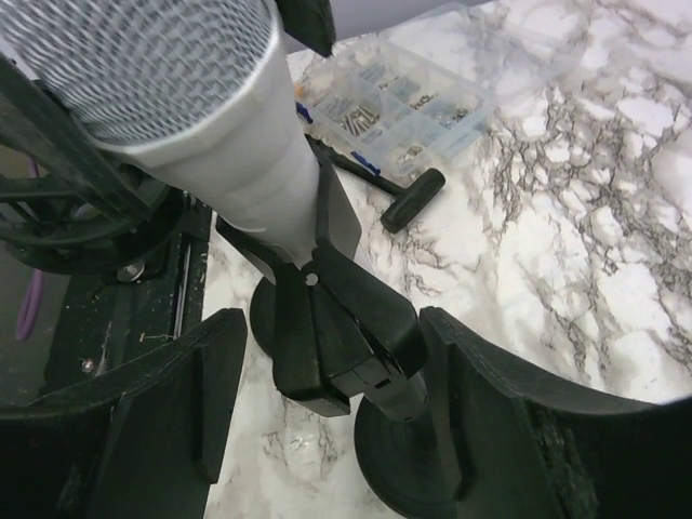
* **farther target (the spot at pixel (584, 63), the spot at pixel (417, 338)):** spot at pixel (584, 63)
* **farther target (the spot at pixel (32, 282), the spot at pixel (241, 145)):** spot at pixel (32, 282)
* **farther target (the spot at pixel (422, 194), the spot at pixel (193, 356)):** spot at pixel (422, 194)
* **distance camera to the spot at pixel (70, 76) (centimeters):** 7
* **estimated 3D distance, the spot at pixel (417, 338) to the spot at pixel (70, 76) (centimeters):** 9
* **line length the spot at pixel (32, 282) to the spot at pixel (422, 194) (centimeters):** 42
